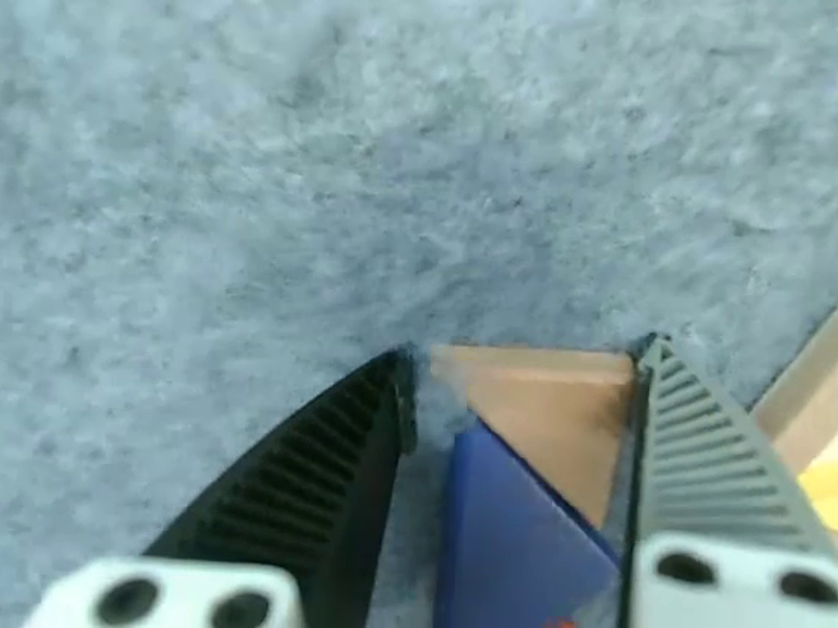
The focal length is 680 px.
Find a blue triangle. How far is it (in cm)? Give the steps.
Position in the image: (523, 560)
Opposite edges: (444, 524), (601, 538)
Span in the image = sqrt((601 - 444)^2 + (538 - 524)^2) = 158 px
Physical span: about 2.9 cm
Depth = focal length * physical span / span in the image = 680 * 2.9 / 158 = 12.5 cm
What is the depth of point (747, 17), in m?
0.093
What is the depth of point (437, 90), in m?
0.097
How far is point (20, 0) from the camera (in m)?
0.093
